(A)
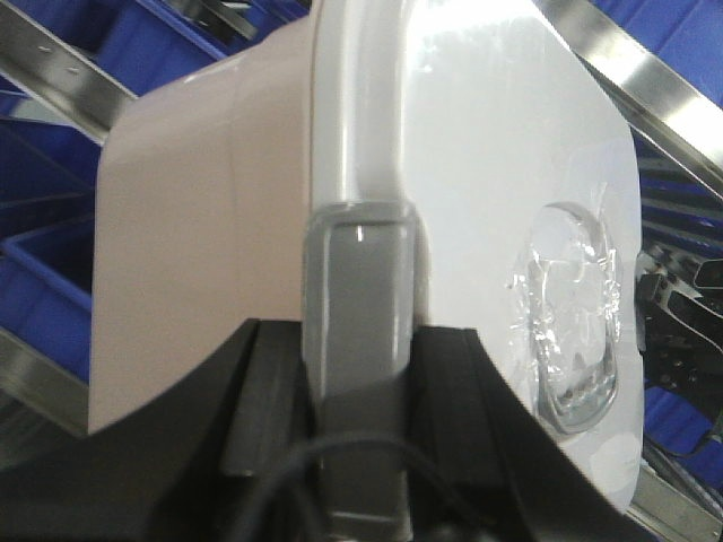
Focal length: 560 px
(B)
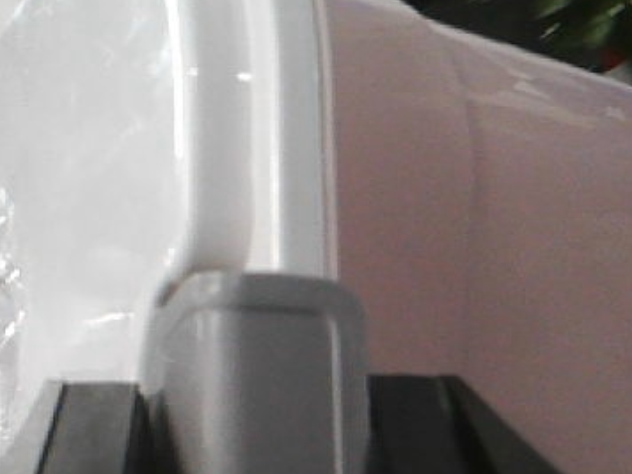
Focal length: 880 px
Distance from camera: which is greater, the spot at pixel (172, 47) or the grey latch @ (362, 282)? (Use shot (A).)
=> The spot at pixel (172, 47)
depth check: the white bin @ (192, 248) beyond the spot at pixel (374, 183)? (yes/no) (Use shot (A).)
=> Yes
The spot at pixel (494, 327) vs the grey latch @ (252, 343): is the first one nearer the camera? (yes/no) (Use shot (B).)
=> No
